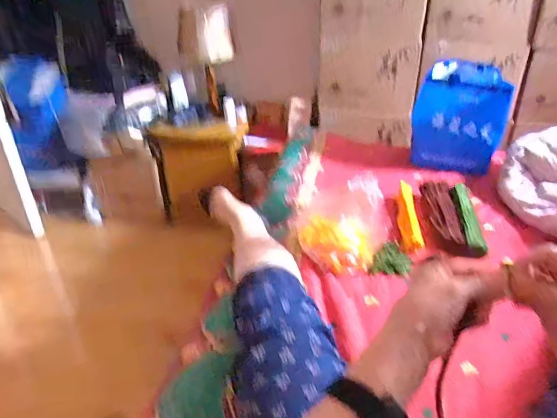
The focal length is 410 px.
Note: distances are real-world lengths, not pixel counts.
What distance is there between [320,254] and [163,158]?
1.153 meters

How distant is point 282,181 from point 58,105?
1.079 metres

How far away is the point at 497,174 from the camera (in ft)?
3.581

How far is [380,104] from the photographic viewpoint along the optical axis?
1.518 m

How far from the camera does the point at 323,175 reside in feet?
4.129

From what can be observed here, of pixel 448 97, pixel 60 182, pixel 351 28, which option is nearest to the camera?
pixel 448 97

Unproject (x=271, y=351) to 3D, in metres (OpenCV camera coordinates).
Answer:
(-0.009, 0.193, 0.553)

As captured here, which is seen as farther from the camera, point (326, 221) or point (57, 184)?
point (57, 184)

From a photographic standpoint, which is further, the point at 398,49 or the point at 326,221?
the point at 398,49

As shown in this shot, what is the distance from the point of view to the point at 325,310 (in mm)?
773

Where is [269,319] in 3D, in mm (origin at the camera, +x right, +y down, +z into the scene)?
(-12, 162, 600)

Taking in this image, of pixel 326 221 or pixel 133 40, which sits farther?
pixel 133 40

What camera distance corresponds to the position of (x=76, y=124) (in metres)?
1.718

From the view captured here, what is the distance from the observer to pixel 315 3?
145.0 cm

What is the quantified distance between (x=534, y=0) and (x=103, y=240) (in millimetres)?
1937

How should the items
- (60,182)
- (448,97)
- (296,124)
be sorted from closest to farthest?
1. (448,97)
2. (296,124)
3. (60,182)

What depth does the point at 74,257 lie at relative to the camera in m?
1.977

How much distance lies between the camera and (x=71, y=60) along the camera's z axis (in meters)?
1.785

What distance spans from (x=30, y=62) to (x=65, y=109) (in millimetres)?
268

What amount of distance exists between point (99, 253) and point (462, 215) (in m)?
1.630

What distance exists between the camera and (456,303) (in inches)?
13.60

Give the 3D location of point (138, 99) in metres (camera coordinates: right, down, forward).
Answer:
(-0.597, -0.472, 1.811)

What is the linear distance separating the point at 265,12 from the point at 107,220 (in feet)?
3.757
